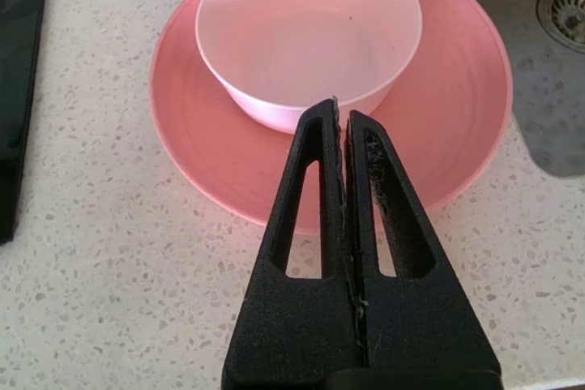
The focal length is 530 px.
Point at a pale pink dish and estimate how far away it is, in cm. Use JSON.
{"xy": [308, 27], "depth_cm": 30.7}
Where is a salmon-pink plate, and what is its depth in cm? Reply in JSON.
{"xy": [454, 122], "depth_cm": 26.8}
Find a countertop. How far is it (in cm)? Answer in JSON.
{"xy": [130, 299], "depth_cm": 24.6}
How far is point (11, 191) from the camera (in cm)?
26.8
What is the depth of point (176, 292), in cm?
24.8
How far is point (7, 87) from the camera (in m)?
0.300
